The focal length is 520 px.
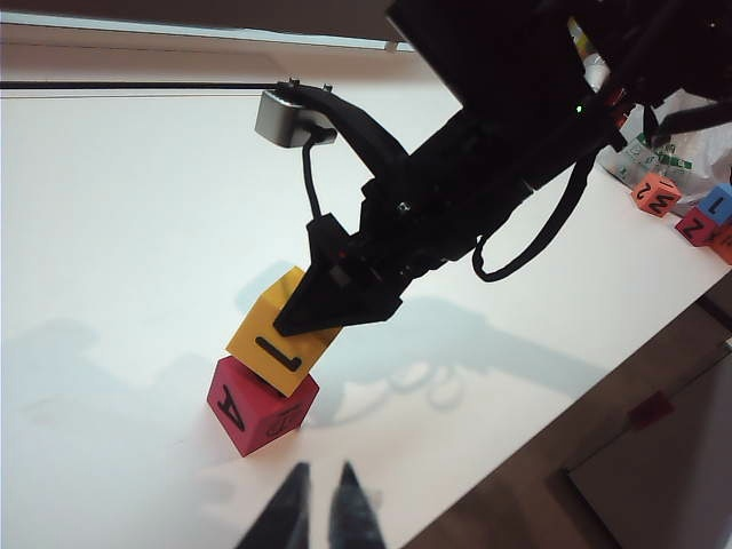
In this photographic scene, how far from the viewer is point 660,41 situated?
205mm

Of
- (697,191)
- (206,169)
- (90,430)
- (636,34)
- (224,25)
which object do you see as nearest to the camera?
(636,34)

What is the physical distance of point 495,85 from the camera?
0.745ft

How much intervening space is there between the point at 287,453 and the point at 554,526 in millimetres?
1098

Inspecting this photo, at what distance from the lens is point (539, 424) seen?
475 mm

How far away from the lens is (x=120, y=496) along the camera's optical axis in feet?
1.02

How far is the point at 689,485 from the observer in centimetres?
107.4

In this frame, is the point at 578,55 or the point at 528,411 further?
the point at 528,411

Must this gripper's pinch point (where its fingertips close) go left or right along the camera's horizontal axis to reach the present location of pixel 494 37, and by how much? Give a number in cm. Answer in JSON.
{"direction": "right", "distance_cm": 5.9}

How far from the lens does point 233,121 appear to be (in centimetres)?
63.6

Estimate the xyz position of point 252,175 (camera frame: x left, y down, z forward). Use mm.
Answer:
(137, -111, 575)

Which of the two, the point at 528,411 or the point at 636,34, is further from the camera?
the point at 528,411

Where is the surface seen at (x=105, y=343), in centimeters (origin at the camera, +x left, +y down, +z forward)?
(19.3, 4.9, 37.3)

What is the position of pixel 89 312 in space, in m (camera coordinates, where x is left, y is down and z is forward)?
(0.211, 0.027, 0.385)

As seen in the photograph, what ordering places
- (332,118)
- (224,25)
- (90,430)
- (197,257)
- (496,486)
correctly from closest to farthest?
(332,118)
(90,430)
(197,257)
(224,25)
(496,486)

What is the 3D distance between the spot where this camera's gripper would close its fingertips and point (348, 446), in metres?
0.31

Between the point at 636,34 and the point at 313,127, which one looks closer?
the point at 636,34

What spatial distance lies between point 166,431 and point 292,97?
230mm

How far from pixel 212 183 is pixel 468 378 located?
324 mm

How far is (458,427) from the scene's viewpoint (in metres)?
0.44

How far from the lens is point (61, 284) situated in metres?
0.39

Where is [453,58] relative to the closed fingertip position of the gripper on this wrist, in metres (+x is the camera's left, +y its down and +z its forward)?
(-0.043, -0.132, 0.132)

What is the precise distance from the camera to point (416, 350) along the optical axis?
0.48 metres

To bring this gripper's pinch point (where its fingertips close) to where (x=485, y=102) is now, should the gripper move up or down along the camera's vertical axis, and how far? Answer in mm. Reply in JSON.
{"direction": "up", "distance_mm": 116}

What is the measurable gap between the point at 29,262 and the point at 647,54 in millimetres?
422

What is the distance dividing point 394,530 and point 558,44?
31.1cm

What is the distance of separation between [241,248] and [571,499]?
46.44 inches
